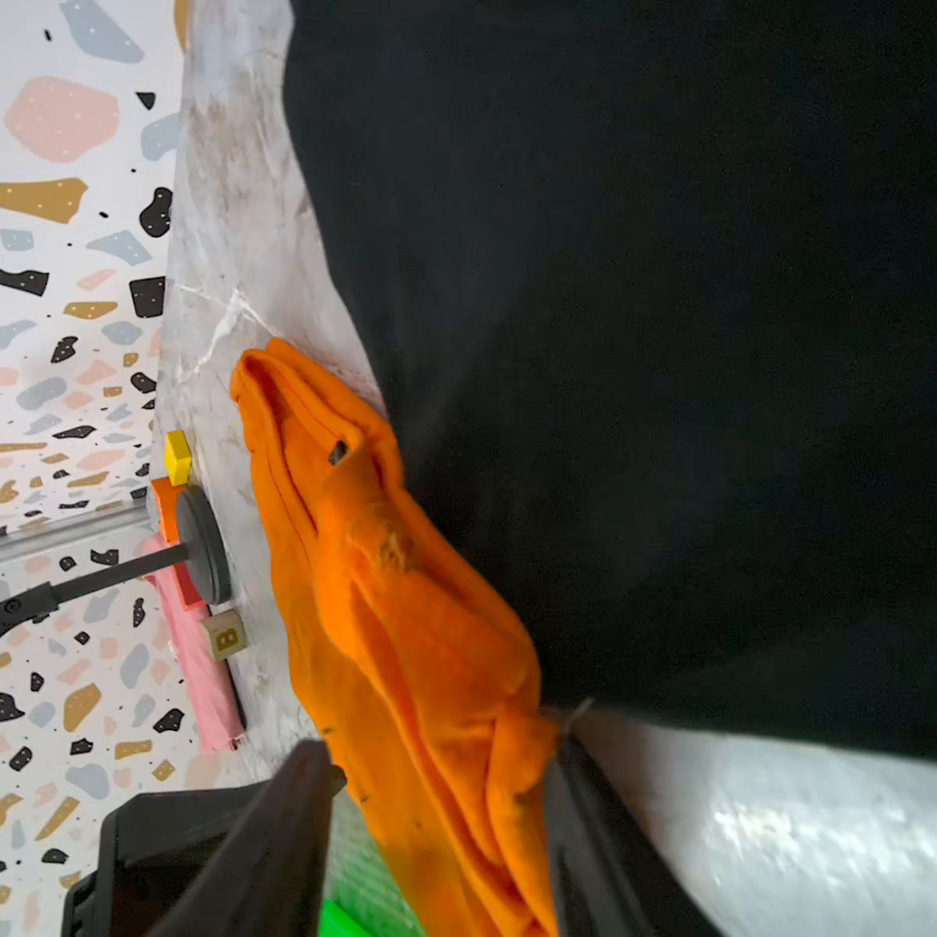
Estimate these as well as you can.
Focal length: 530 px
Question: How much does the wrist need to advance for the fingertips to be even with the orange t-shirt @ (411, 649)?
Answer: About 0.024m.

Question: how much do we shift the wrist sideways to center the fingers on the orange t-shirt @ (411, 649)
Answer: Left: 0.007m.

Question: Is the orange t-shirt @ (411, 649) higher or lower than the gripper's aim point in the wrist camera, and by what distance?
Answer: Up: 0.002m.

